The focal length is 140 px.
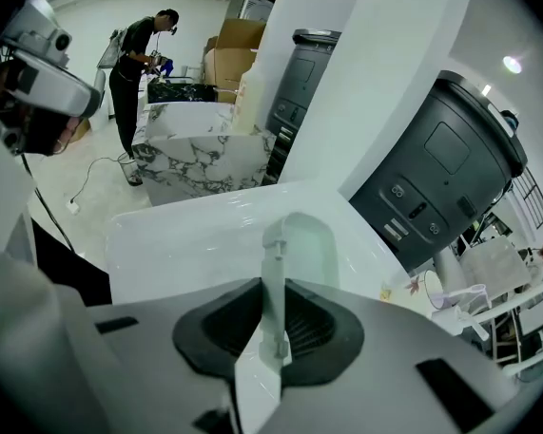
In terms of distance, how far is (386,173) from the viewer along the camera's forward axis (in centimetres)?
45.3

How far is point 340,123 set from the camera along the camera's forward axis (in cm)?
29.0

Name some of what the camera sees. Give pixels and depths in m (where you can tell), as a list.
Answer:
- handle [272, 268]: 0.109 m
- cup [424, 292]

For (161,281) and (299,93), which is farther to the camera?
(299,93)

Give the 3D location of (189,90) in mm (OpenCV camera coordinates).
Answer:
(-599, -908, 738)

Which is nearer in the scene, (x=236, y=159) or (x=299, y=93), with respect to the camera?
(x=236, y=159)

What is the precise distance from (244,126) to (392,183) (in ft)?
2.02

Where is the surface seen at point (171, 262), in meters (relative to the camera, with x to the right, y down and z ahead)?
(-0.130, 0.060, 0.162)

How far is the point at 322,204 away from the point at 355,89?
0.29 m

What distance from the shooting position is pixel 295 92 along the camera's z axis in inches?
25.42

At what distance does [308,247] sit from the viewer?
0.469ft

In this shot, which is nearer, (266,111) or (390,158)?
(390,158)

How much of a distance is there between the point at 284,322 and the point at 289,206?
0.23m

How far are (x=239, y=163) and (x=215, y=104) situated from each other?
0.44 meters

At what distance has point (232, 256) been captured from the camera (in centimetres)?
19.7

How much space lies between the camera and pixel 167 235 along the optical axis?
17.8cm

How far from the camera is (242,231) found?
8.90 inches

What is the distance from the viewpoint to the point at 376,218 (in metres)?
0.55
